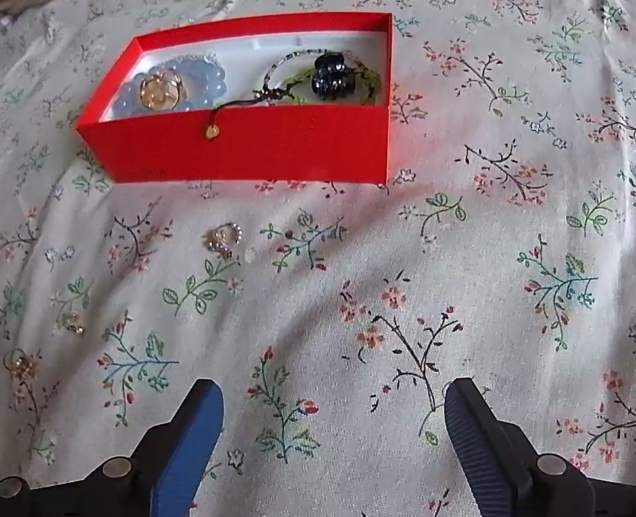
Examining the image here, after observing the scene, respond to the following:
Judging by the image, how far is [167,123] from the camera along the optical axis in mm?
195

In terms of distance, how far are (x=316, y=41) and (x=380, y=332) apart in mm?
179

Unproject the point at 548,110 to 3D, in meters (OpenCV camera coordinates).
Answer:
(0.151, -0.101, 0.225)

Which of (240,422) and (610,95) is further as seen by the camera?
(610,95)

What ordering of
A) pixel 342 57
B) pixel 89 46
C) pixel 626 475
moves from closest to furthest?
pixel 626 475 → pixel 342 57 → pixel 89 46

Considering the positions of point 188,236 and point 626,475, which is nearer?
point 626,475

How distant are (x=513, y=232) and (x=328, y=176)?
0.103 m

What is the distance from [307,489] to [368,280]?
9.7 cm

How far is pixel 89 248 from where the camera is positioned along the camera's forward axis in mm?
226

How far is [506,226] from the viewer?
0.188 metres

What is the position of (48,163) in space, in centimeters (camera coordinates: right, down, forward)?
(-21.4, -7.8, 26.3)

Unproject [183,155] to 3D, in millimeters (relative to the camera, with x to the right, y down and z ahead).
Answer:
(-76, -59, 215)

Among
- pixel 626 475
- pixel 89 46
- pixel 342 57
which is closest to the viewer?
pixel 626 475

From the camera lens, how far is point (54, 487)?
0.064 meters

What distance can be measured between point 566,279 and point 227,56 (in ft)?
0.787

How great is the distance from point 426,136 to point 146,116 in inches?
6.25

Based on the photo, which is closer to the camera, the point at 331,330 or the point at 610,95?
the point at 331,330

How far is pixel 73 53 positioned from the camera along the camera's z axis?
1.140ft

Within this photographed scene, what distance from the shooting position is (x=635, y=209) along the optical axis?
18.3 cm

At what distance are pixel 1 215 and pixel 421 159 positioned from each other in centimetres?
31.1

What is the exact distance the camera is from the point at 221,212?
0.717 feet

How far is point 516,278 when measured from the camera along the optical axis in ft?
0.580

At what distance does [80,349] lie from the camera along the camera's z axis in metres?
0.193
